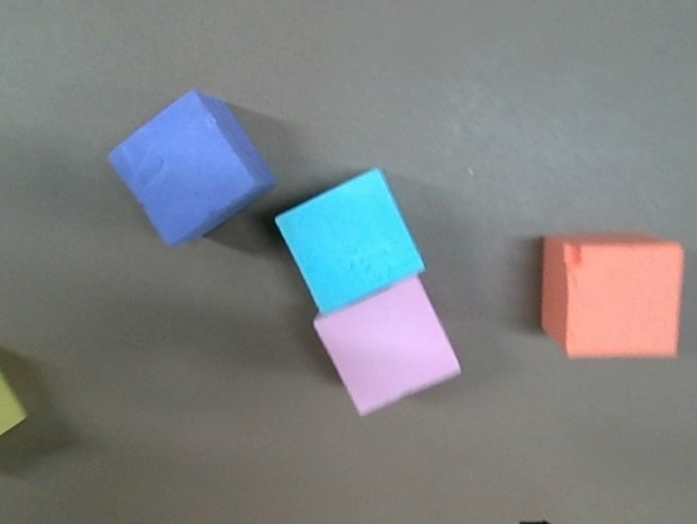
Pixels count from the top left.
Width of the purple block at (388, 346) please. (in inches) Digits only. 2.4
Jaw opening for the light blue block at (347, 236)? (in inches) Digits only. 2.4
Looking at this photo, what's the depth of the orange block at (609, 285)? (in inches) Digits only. 13.0
